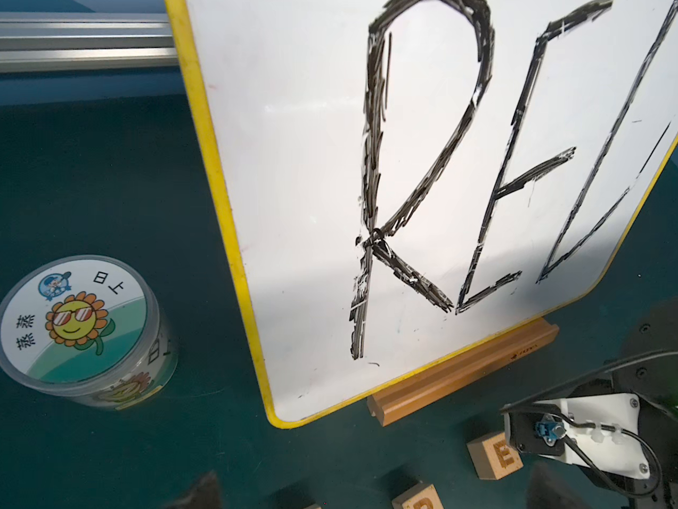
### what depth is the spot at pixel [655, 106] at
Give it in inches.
About 9.0 inches

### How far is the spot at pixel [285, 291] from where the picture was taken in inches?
About 7.2 inches

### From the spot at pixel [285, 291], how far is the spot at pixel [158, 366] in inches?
About 5.9 inches

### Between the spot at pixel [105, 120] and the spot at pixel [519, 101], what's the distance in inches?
About 16.1 inches

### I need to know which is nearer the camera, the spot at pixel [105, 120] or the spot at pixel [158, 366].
The spot at pixel [158, 366]

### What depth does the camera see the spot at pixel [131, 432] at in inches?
About 11.1 inches

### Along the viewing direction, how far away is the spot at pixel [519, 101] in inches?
About 7.2 inches

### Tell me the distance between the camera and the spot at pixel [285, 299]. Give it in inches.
About 7.4 inches

